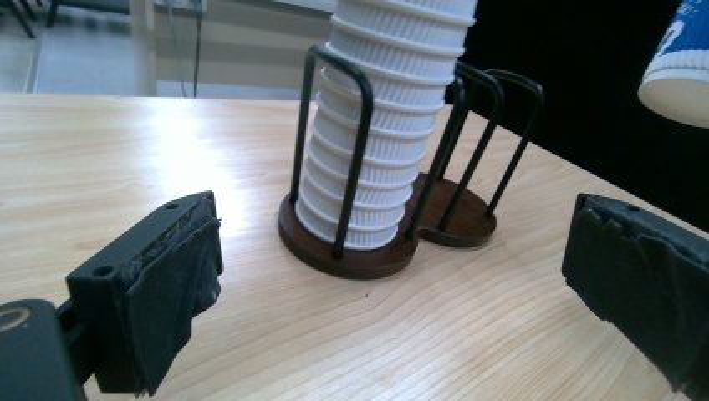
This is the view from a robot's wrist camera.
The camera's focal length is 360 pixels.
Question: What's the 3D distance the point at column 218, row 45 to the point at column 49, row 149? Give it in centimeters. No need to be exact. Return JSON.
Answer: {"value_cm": 129}

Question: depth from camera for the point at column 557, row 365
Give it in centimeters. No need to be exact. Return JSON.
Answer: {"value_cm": 22}

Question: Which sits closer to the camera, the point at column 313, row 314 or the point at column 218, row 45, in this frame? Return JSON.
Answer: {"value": "point at column 313, row 314"}

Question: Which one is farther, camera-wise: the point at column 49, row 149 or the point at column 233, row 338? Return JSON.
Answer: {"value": "point at column 49, row 149"}

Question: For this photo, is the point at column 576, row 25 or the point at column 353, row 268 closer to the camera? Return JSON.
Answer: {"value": "point at column 353, row 268"}

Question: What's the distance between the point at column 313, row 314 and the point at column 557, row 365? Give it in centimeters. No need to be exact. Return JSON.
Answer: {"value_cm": 15}

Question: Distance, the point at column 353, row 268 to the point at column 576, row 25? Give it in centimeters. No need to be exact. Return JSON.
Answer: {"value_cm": 104}

